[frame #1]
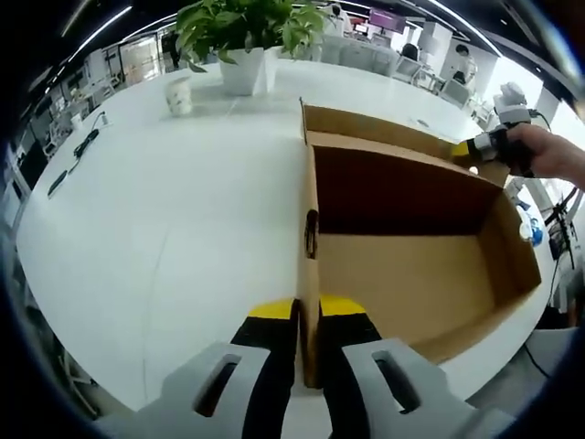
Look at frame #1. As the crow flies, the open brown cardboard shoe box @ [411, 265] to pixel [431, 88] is 172.3 inches.
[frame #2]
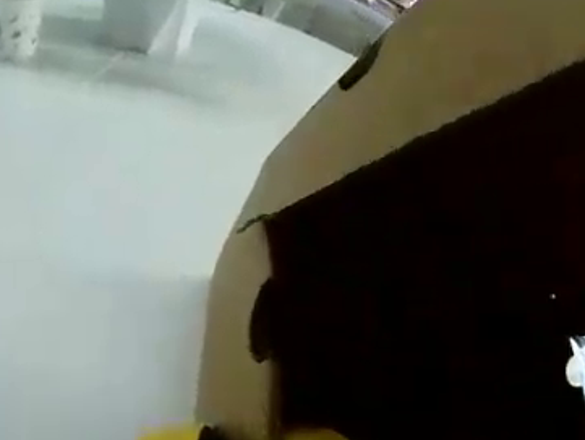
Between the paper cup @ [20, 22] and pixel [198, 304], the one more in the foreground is pixel [198, 304].
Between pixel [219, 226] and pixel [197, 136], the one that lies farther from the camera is pixel [197, 136].
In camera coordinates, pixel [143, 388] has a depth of 5.5 inches.
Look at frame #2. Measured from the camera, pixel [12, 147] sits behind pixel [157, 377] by 2.1 inches.
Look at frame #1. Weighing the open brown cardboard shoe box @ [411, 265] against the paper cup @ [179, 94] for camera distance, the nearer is the open brown cardboard shoe box.
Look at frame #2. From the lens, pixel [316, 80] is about 23.1 inches away.
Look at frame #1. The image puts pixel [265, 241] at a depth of 7.4 inches.
